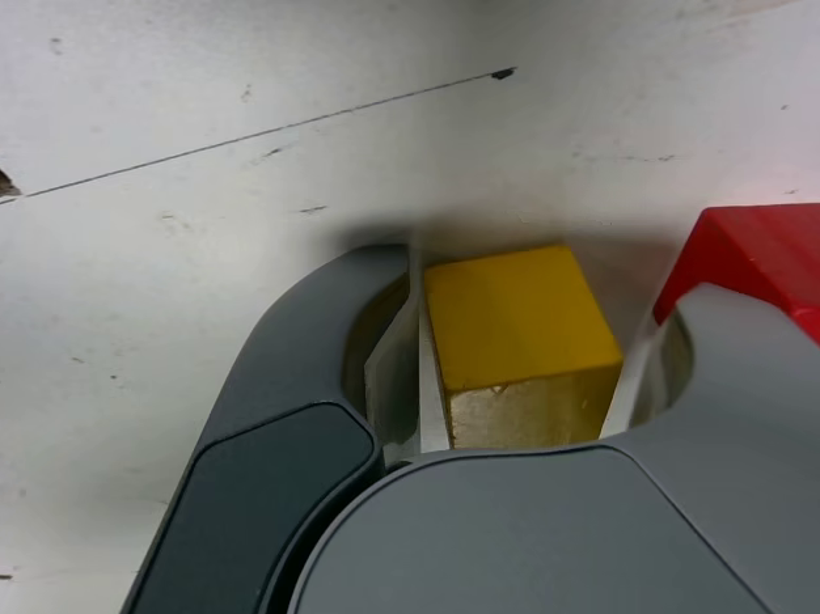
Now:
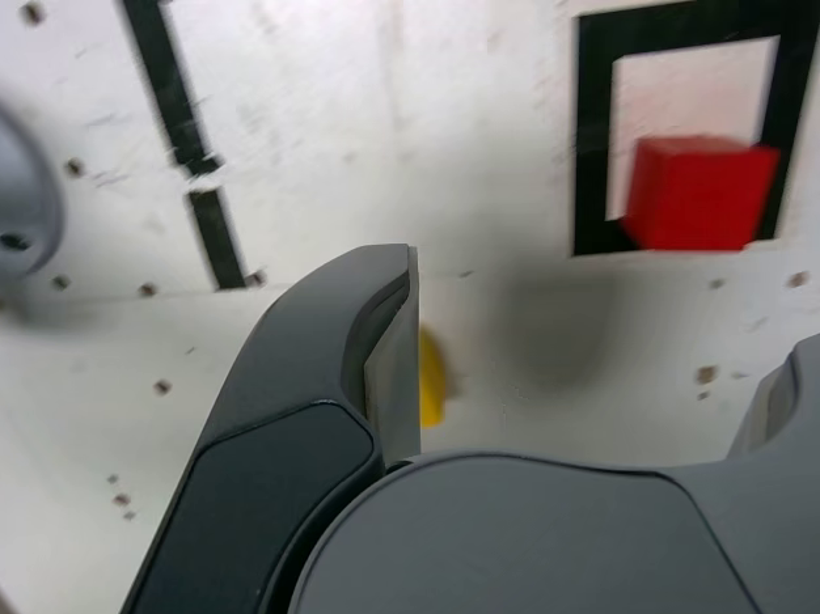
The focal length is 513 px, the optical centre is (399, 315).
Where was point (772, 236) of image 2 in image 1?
out of view
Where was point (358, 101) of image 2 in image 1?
out of view
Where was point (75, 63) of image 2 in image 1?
out of view
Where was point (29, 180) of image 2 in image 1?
out of view
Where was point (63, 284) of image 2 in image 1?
out of view
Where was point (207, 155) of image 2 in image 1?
out of view
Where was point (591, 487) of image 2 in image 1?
on the gripper
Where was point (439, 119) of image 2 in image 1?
out of view
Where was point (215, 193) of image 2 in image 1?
out of view
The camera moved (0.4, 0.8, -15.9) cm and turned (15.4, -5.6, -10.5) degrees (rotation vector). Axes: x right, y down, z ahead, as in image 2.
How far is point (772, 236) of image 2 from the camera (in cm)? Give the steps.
Match in image 1: out of view, so can't triangulate
Depth by eye: about 23.8 cm
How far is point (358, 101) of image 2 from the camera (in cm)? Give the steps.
Match in image 1: out of view, so can't triangulate
Depth by eye: about 22.9 cm
